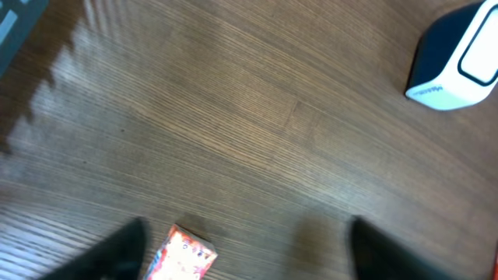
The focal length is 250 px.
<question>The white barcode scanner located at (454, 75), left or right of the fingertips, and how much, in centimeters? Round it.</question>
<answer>right 25 cm</answer>
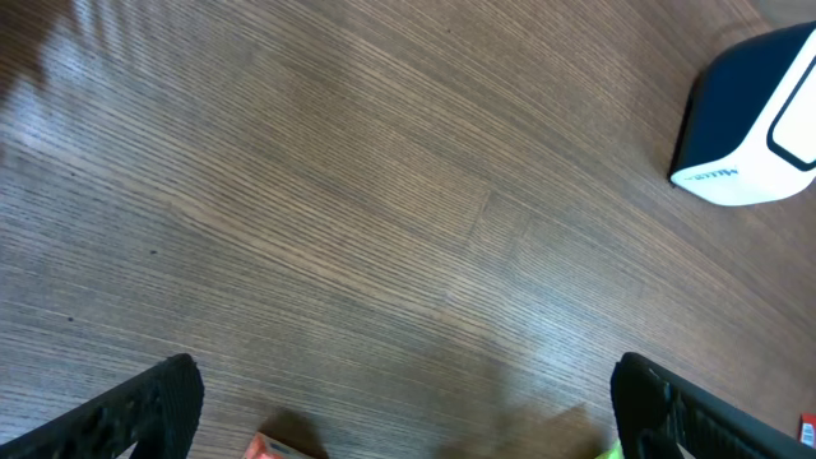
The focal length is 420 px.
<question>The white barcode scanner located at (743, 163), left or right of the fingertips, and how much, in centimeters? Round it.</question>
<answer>right 24 cm</answer>
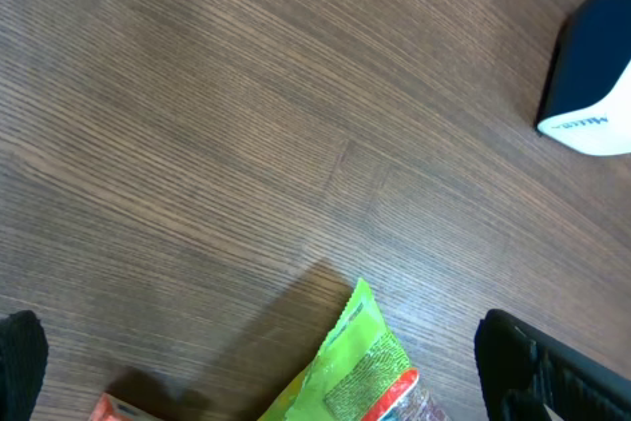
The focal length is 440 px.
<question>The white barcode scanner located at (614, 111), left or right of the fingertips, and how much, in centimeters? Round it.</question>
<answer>right 24 cm</answer>
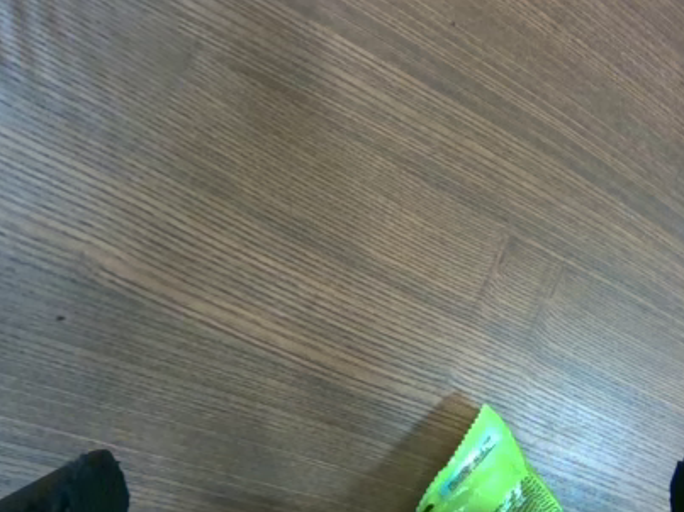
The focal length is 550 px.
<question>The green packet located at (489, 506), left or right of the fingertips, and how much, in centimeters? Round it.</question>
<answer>right 4 cm</answer>
